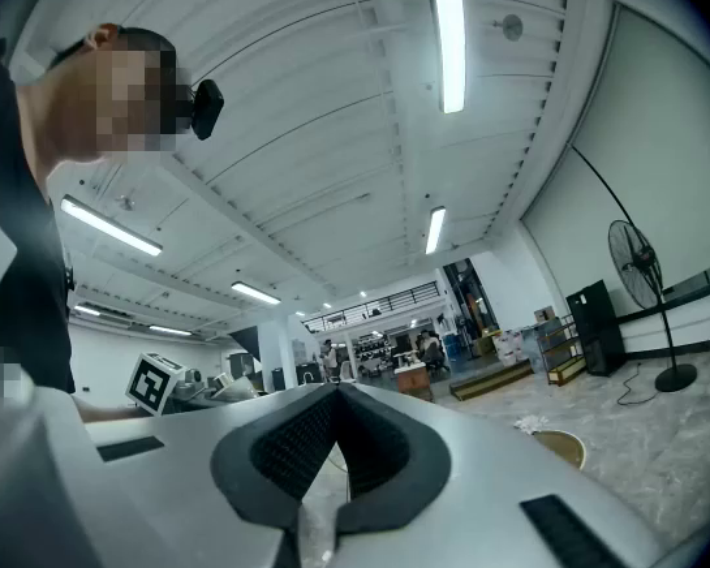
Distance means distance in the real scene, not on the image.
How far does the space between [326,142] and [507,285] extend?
184.63 inches

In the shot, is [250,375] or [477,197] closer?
[477,197]

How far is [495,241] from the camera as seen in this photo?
3.954 metres

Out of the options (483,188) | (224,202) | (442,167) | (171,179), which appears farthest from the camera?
(483,188)

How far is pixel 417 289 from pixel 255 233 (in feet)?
19.685

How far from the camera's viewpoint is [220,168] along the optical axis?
1.427 metres

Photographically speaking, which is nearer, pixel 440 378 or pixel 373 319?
pixel 440 378

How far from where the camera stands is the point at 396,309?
261.88 inches

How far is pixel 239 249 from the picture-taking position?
100.33 inches

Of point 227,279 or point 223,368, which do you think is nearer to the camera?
point 227,279

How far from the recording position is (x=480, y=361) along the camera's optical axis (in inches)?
172.93

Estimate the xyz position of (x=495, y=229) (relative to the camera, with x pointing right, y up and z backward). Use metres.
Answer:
(3.016, 1.153, -3.716)

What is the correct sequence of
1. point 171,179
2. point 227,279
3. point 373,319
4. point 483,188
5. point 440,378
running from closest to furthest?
1. point 171,179
2. point 483,188
3. point 227,279
4. point 440,378
5. point 373,319

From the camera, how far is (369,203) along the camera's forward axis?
2462 millimetres

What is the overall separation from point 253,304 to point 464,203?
4891mm

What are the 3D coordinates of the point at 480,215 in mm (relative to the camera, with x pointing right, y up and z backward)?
(2370, 1285, -3332)

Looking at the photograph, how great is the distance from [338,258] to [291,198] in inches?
65.62

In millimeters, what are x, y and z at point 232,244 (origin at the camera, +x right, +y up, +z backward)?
(-1690, 565, -2408)

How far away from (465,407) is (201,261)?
15.449 ft

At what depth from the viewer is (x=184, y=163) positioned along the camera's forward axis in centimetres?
121.8

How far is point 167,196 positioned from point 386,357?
21.566 feet

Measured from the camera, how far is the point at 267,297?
3465 mm

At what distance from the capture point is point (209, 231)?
6.723 ft
